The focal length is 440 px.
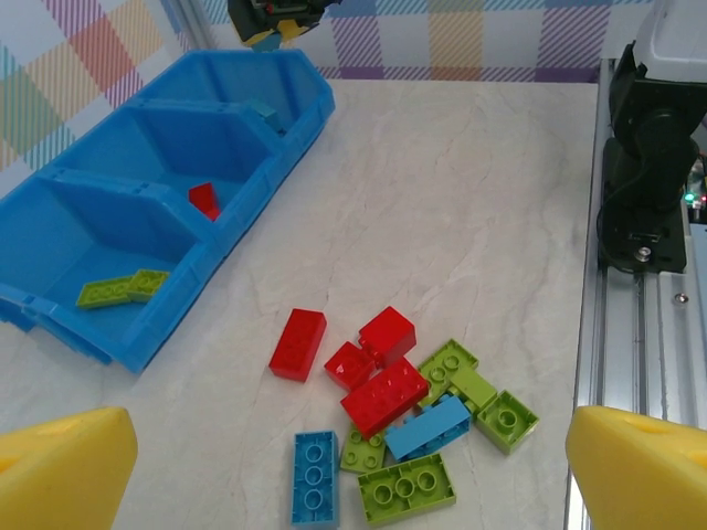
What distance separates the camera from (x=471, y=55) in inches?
28.42

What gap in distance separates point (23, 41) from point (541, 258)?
0.738 meters

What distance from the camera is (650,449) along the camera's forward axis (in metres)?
0.069

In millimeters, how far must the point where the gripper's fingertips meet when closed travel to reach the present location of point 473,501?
266

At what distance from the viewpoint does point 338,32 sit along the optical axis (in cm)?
77.9

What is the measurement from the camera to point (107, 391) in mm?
422

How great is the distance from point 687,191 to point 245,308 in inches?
19.10

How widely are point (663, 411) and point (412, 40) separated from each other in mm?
661

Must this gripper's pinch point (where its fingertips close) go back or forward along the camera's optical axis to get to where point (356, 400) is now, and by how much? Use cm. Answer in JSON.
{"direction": "forward", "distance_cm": 24.3}

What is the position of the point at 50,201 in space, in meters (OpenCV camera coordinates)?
(-0.354, -0.077, 0.512)

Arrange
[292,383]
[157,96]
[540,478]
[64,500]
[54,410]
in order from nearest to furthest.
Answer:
[64,500]
[540,478]
[292,383]
[54,410]
[157,96]

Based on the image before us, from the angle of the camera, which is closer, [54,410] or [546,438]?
[546,438]

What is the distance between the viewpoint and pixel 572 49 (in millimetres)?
658

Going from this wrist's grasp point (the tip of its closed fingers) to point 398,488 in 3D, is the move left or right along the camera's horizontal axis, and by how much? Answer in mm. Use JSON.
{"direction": "right", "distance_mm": 36}

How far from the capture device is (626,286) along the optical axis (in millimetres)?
398

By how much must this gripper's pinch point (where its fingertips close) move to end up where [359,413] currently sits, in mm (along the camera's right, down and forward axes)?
(9, 77, 236)

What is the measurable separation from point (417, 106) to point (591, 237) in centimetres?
33.7

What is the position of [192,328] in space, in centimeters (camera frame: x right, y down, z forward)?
(-16.2, 6.5, 45.5)

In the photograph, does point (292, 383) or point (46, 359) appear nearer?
point (292, 383)

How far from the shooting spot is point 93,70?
69.9 cm

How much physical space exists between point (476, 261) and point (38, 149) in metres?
0.647

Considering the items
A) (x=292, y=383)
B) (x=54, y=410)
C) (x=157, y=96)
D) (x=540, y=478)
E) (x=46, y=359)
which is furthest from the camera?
(x=157, y=96)

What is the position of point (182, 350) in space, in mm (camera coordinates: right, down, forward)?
(-166, 85, 438)

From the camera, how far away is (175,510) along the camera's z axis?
0.338 meters

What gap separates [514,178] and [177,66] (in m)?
0.511

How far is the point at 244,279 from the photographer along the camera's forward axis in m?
0.486

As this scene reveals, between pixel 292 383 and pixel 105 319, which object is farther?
pixel 105 319
